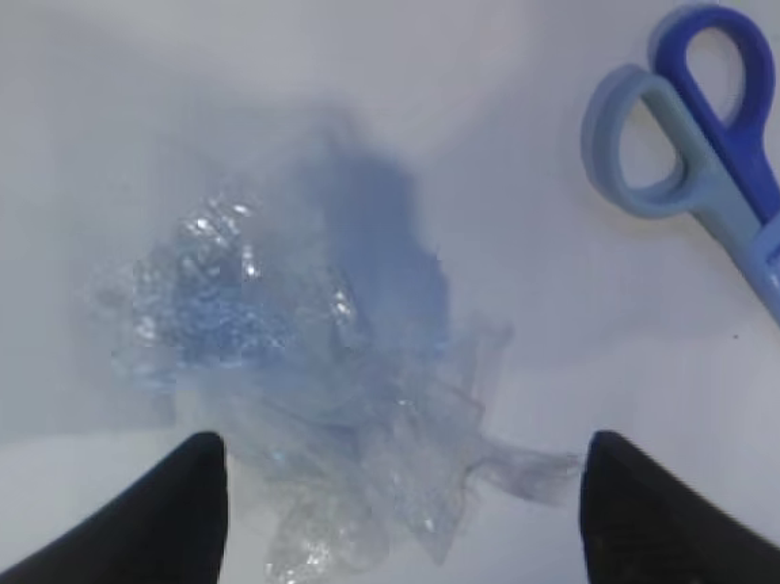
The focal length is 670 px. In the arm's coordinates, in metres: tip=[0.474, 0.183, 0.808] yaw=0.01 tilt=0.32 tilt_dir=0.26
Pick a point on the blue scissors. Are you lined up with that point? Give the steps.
Blue scissors: pixel (723, 182)
Spot straight below the gripper: (356, 395)
Gap right in the image ≈ 0.091 m
Gap up in the image ≈ 0.047 m
Image right, in the arm's axes = (cos(yaw), sin(yaw)) = (cos(0.01), sin(0.01)) = (1.000, 0.010)
Image up, in the arm's axes = (-sin(yaw), cos(yaw)) = (-0.010, 1.000)
Move = gap right × image right + gap up × image up = 0.091 × (1.000, 0.010) + 0.047 × (-0.010, 1.000) = (0.091, 0.048) m
New position = tip + move = (0.474, 0.183) + (0.091, 0.048) = (0.565, 0.231) m
Distance to move = √(0.091² + 0.048²) = 0.103 m
Lined up (within 0.02 m)? 0.103 ≥ 0.02, so no
